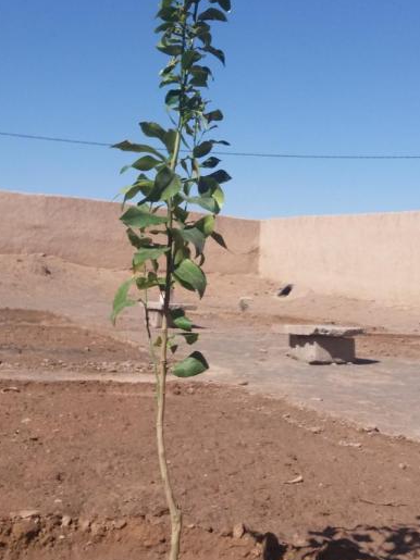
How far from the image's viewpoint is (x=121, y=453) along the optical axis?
14.7 feet

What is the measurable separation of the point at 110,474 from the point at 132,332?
27.4 feet

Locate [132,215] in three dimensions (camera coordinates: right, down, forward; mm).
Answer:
(-238, -196, 2173)

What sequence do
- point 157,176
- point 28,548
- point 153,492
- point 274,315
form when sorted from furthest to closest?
point 274,315 → point 153,492 → point 28,548 → point 157,176

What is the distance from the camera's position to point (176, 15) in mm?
2319

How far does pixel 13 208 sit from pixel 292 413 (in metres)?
18.0

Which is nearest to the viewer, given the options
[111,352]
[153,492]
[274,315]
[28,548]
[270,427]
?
[28,548]

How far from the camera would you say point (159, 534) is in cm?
332

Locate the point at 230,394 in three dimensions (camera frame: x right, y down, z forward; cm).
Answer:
(19, 108, 692)

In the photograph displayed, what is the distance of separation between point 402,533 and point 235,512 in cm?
79

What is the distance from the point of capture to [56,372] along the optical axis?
7.56 m

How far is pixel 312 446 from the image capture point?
4.99 meters

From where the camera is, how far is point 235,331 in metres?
13.6

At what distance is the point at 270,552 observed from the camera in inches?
128

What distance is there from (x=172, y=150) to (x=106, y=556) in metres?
1.89

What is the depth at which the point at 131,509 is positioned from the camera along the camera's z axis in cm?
351

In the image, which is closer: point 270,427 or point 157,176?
point 157,176

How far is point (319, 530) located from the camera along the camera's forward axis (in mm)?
3449

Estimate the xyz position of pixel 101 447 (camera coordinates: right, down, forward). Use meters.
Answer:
(-0.69, 1.06, 4.60)

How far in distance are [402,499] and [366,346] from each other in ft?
28.3

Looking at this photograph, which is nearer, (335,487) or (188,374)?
(188,374)

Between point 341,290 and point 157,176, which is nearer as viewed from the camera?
point 157,176

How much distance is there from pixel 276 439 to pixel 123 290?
10.6 ft
